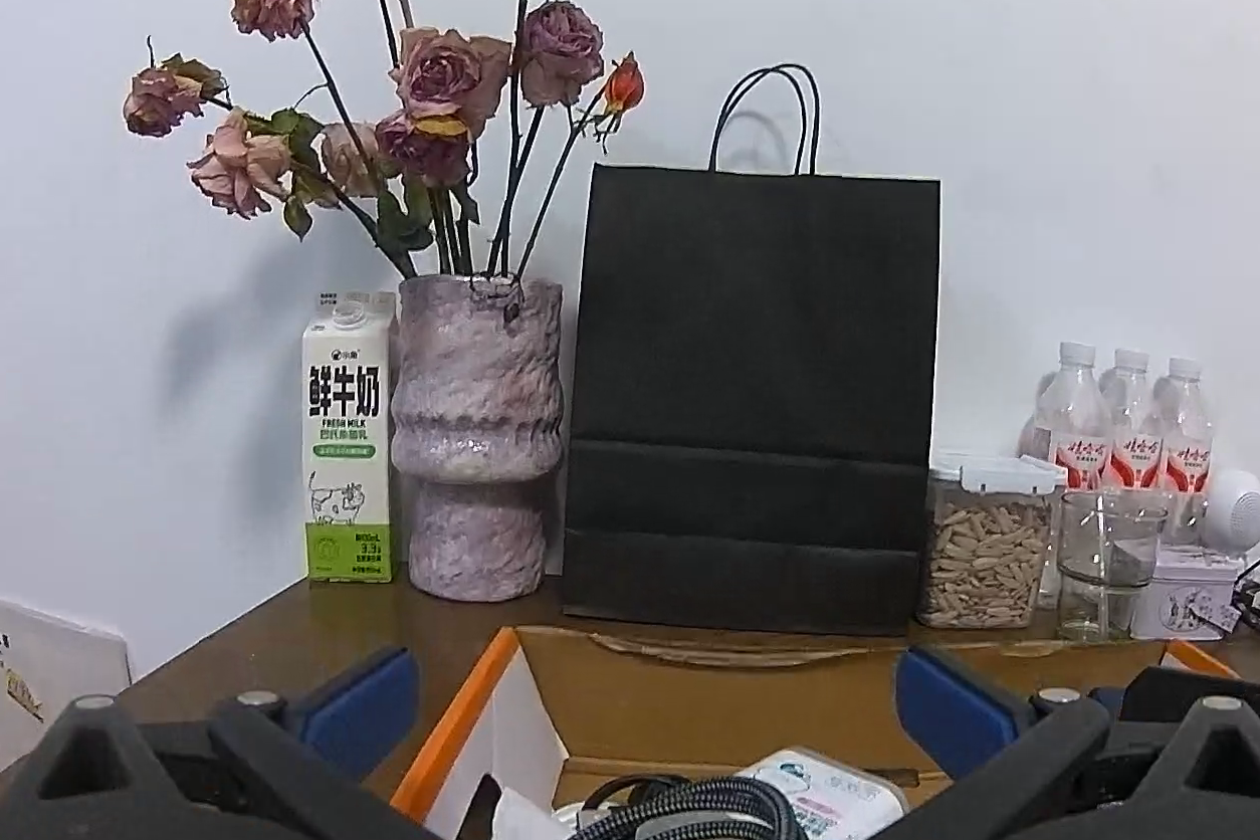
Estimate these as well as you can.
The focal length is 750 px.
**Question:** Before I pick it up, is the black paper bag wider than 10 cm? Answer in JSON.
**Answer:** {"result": true}

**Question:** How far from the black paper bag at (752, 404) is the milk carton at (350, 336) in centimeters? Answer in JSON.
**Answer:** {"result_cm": 31.1}

